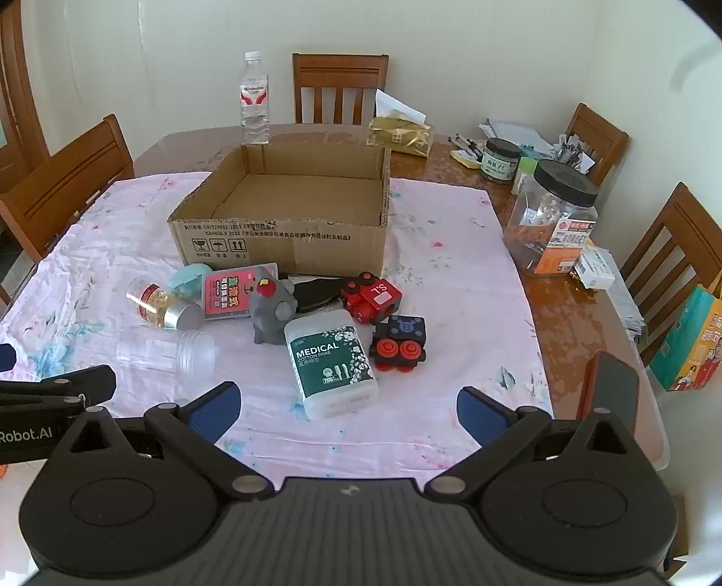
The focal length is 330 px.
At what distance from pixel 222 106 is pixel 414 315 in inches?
56.69

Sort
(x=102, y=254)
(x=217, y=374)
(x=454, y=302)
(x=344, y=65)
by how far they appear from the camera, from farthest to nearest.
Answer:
(x=344, y=65) > (x=102, y=254) > (x=454, y=302) > (x=217, y=374)

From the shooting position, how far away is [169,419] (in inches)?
3.06

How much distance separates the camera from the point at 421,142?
24.12 inches

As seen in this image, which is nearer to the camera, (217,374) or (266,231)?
(217,374)

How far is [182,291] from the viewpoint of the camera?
349 mm

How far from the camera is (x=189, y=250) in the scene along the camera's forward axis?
1.203 feet

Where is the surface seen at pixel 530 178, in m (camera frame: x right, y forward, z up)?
(0.233, 0.365, 0.169)

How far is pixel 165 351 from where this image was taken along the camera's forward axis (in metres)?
0.312

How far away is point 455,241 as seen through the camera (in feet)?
1.471

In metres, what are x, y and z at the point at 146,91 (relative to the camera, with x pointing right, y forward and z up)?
(-0.975, 1.135, 1.048)

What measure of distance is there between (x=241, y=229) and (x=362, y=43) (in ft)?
4.000

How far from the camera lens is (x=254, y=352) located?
1.053 feet

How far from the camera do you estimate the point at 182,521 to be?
4.2 cm

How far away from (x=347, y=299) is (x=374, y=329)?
0.041m

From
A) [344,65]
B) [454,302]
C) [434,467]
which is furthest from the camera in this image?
[344,65]

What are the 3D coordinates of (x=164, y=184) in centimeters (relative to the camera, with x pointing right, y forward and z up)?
(-35.5, 54.0, 24.0)

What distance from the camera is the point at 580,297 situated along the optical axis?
392 millimetres

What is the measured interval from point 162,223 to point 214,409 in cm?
45.9

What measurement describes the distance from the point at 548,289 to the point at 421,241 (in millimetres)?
189

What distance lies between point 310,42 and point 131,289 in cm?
128.5

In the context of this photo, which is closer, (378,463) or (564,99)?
(378,463)

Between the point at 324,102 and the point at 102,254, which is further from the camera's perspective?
the point at 324,102
